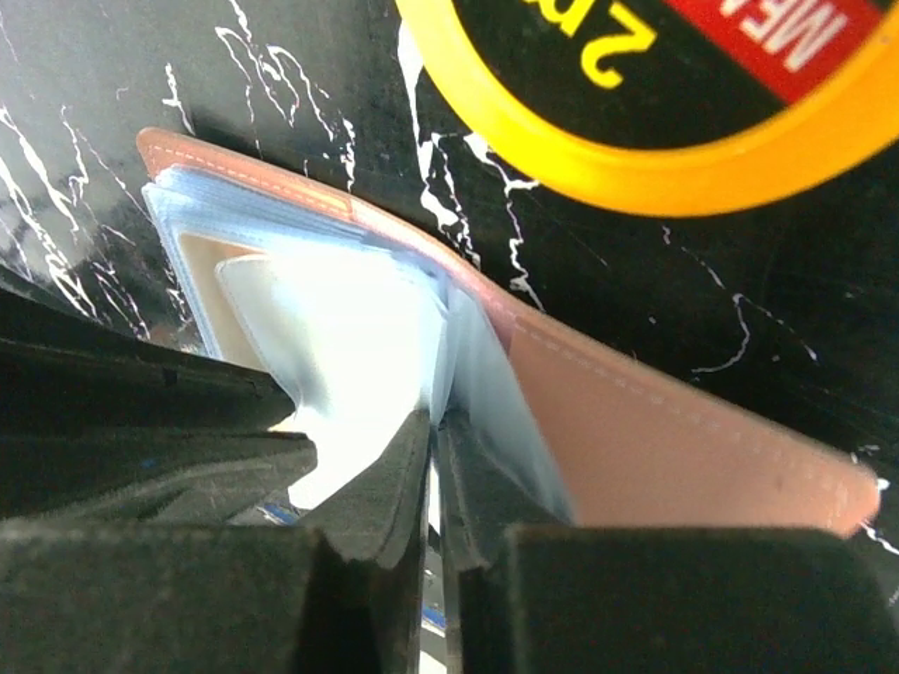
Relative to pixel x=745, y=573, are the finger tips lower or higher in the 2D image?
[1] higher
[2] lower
1
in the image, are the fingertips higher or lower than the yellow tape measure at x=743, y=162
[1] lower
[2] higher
1
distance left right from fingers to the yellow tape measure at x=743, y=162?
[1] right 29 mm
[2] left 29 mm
1
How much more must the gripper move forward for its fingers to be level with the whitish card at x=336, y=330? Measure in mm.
10 mm
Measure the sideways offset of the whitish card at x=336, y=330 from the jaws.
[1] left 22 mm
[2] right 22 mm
1
